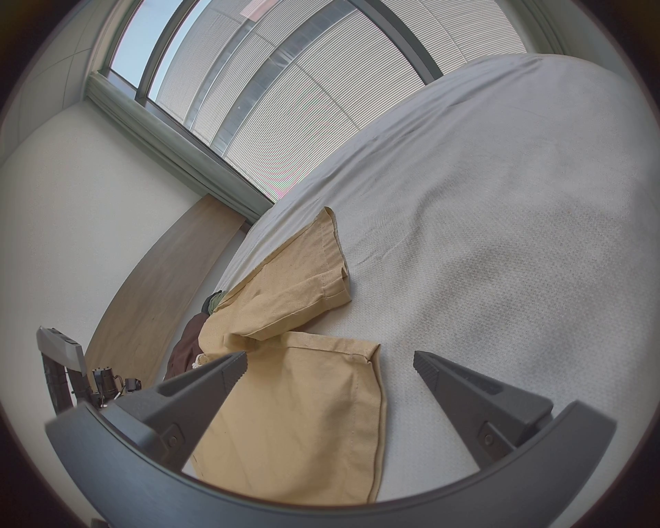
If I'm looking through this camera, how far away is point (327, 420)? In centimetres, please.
10.0 cm.
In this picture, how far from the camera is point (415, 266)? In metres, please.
I'd say 0.131 m.
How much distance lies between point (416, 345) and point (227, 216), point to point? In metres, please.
My estimate is 1.511 m.
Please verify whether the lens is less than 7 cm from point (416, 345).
No
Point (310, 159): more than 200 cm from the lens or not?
No
